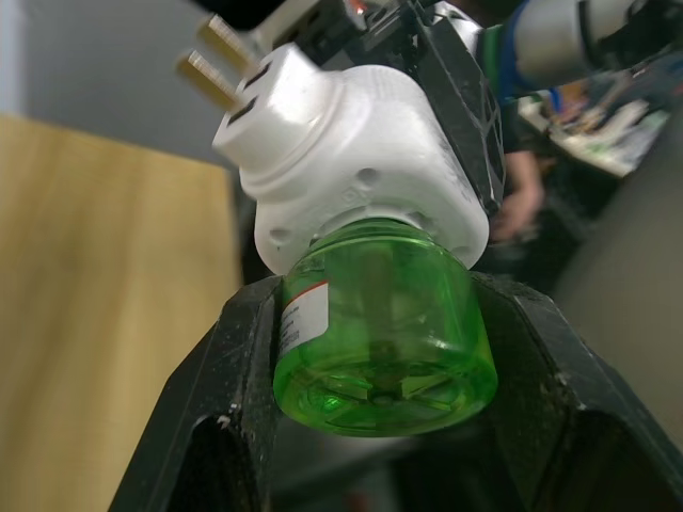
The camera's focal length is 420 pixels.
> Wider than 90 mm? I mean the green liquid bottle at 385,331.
no
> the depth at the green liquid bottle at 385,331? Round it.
7 cm
